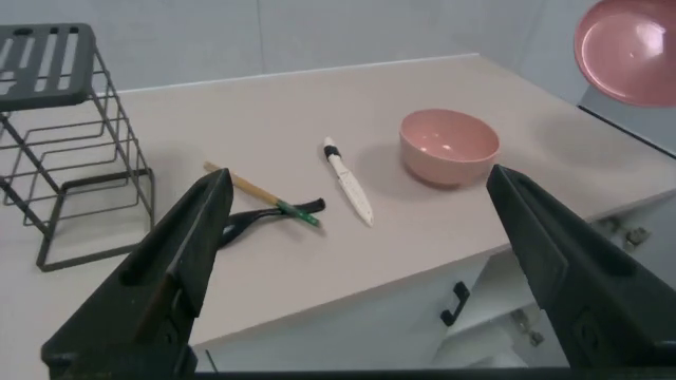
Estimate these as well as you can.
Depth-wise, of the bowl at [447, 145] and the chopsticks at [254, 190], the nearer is the chopsticks.
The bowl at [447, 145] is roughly 5.6 in across.
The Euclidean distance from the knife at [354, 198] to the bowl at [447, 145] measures 8.0 in.
